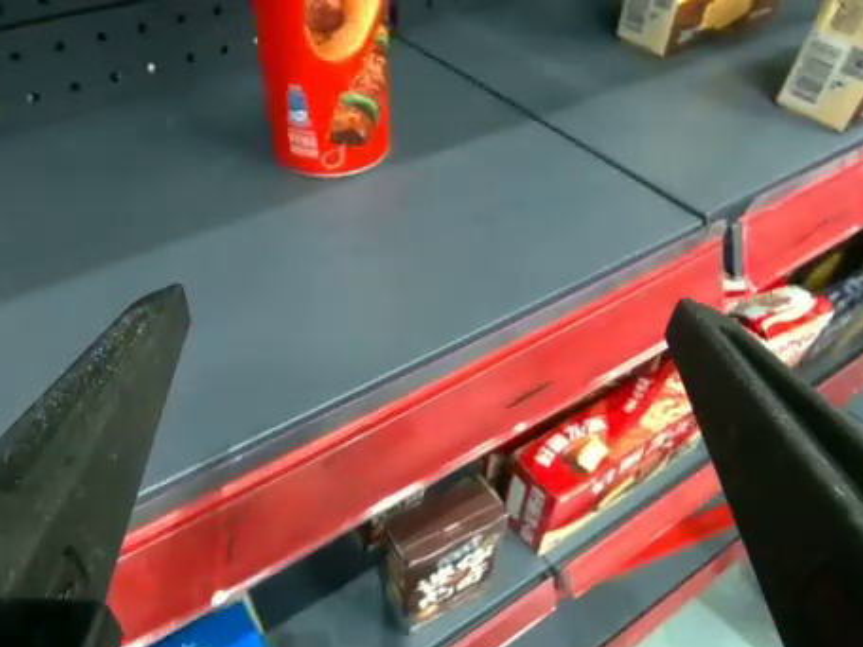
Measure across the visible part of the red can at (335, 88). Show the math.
Physical span ≈ 6.3 cm
Edges: (264, 88), (388, 88)
Span in the image = 388 − 264 = 124 px
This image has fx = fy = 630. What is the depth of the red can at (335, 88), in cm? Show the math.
Depth = focal length × physical span / span in the image = 630 × 6.3 / 124 = 32.0 cm
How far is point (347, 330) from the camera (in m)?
0.254
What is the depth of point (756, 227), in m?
0.316
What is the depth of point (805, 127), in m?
0.354
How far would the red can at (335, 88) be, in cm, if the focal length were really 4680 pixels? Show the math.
Depth = focal length × physical span / span in the image = 4680 × 6.3 / 124 = 237.8 cm
